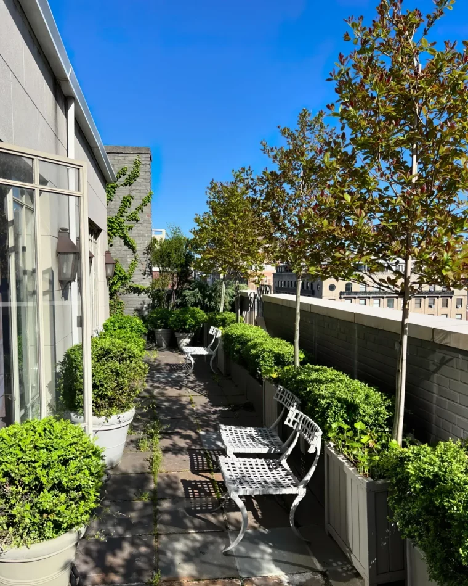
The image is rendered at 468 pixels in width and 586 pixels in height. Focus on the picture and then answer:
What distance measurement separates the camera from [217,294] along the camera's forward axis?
13.5 metres

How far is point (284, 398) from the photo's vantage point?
4.37 meters

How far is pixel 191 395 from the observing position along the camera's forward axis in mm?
7410

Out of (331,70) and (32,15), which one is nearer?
(331,70)

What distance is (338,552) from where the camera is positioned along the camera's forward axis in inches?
124

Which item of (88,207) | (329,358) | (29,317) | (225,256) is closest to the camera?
(29,317)

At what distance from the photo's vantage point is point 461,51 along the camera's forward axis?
2682mm

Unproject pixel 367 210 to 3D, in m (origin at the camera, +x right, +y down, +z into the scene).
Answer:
(0.95, -0.58, 3.03)

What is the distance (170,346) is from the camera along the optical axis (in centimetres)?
1270

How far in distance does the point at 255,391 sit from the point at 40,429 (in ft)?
13.7

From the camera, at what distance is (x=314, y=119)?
18.0ft

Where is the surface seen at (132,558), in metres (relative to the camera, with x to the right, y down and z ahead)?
(-0.73, 1.89, 3.04)

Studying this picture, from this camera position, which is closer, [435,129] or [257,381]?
[435,129]

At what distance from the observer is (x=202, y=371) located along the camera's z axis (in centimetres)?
939

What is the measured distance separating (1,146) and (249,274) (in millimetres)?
7440

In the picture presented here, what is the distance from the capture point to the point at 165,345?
1251 centimetres

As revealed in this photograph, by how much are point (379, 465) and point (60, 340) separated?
2.77 metres

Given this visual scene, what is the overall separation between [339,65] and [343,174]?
746 mm

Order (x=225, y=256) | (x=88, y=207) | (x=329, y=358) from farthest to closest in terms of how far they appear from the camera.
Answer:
(x=225, y=256) > (x=88, y=207) > (x=329, y=358)

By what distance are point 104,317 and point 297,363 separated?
5.77m

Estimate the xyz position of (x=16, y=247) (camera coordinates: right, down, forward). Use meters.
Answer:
(-1.60, -0.33, 3.13)

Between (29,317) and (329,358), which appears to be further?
(329,358)

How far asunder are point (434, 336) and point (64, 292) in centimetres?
319
